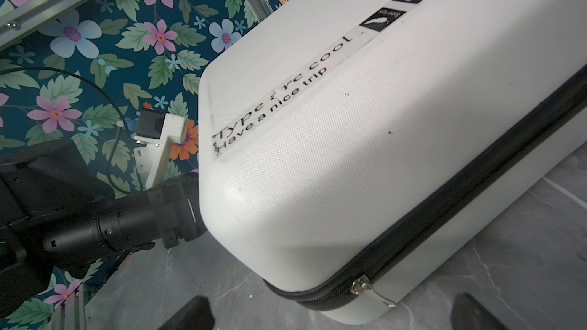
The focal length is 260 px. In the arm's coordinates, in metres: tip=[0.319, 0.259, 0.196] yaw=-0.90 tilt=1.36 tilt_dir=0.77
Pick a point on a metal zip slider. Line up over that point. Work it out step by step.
Metal zip slider: pixel (363, 286)
Spot straight below the gripper: below the image
Offset right in the image ~ -0.010 m
Offset up in the image ~ 0.041 m
Image right, in the arm's axes = (cos(yaw), sin(yaw)) = (cos(-0.90), sin(-0.90)) = (0.622, -0.783)
Image up, in the arm's axes = (-sin(yaw), cos(yaw)) = (0.783, 0.622)
Move = offset right * image right + offset up * image up = -0.010 * (0.622, -0.783) + 0.041 * (0.783, 0.622) = (0.026, 0.033) m
New position = tip + move = (0.319, 0.259) + (0.026, 0.033) = (0.345, 0.292) m
Length of the move = sqrt(0.026**2 + 0.033**2) = 0.042 m
Already lined up (within 0.02 m)? 0.042 >= 0.02, so no
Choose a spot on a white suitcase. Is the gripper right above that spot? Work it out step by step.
White suitcase: pixel (401, 100)
Spot straight below the gripper: below the image
Offset right in the image ~ 0.050 m
Offset up in the image ~ 0.075 m
Image right, in the arm's axes = (cos(yaw), sin(yaw)) = (cos(-0.90), sin(-0.90)) = (0.622, -0.783)
Image up, in the arm's axes = (-sin(yaw), cos(yaw)) = (0.783, 0.622)
Move = offset right * image right + offset up * image up = 0.050 * (0.622, -0.783) + 0.075 * (0.783, 0.622) = (0.090, 0.007) m
New position = tip + move = (0.319, 0.259) + (0.090, 0.007) = (0.409, 0.266) m
Length of the move = sqrt(0.090**2 + 0.007**2) = 0.090 m
Lined up (within 0.02 m)? 0.090 >= 0.02, so no
